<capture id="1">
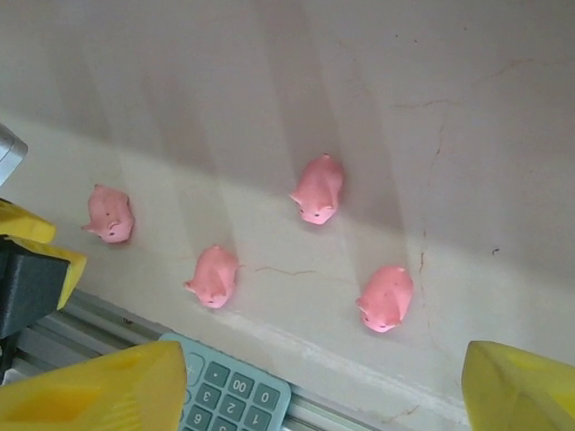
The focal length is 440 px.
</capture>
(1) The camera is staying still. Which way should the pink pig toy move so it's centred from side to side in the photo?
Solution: left
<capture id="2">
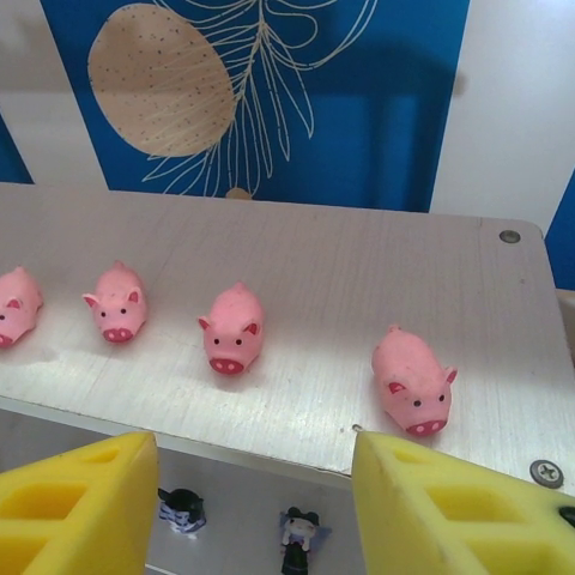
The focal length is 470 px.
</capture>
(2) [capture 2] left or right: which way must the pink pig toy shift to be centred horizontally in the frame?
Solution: left
